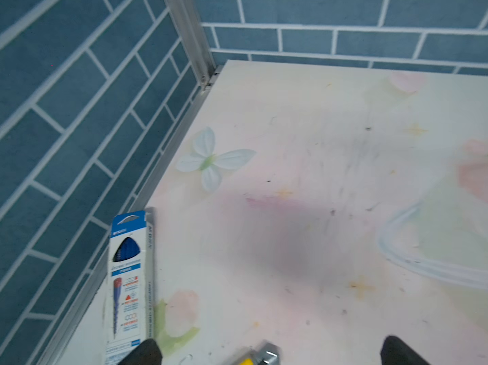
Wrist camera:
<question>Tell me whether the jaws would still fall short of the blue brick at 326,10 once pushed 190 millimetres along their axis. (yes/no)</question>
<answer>Yes.</answer>
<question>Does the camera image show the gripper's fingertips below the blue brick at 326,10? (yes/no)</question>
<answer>Yes.</answer>
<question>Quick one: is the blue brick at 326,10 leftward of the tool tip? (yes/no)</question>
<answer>No.</answer>
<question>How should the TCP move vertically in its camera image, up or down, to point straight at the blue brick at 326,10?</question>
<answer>Up.</answer>
